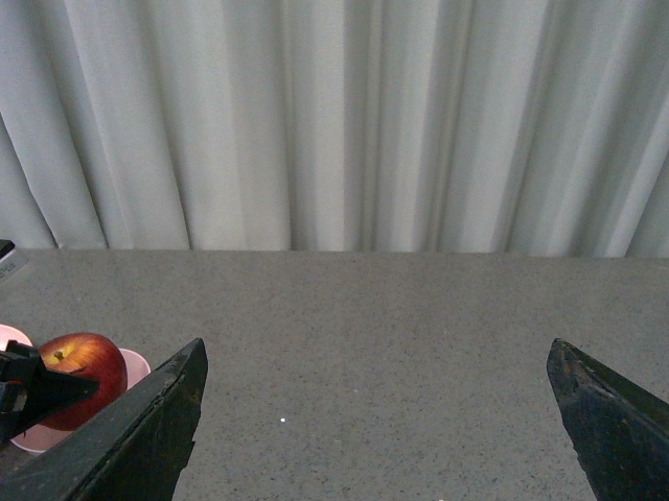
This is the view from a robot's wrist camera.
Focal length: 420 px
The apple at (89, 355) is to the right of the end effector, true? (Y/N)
N

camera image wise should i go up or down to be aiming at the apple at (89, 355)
down

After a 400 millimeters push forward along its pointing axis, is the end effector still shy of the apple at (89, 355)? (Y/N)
N

